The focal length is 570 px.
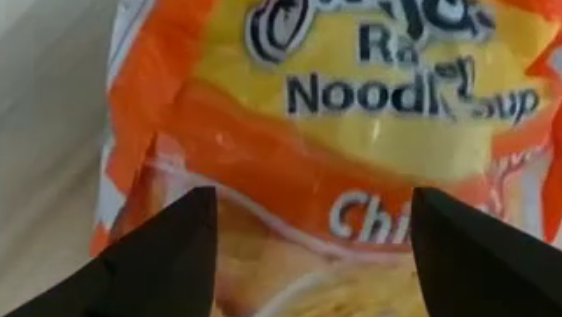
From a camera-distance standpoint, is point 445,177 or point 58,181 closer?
point 445,177

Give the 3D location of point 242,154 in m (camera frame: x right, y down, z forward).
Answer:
(-0.007, -0.001, 0.104)

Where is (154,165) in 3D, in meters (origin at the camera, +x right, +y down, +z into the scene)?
(-0.023, 0.001, 0.104)

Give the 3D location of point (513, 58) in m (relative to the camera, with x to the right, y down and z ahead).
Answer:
(0.047, -0.020, 0.114)

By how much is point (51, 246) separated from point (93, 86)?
0.138ft

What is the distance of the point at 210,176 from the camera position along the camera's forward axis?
0.342ft

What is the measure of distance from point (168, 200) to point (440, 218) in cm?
4.8

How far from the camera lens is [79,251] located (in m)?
0.147

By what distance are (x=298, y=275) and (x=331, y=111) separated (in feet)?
0.108

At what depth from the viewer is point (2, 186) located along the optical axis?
0.136m

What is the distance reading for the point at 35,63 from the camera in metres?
0.134

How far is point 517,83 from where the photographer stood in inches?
4.51

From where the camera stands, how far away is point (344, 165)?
0.105 metres

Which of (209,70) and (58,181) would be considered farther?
(58,181)

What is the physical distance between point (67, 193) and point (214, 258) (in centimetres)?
6.1

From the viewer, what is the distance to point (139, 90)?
103mm

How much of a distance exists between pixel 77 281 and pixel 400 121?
0.208ft

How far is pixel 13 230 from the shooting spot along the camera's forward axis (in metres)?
0.139

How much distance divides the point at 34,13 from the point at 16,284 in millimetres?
68

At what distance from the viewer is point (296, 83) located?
4.06 inches
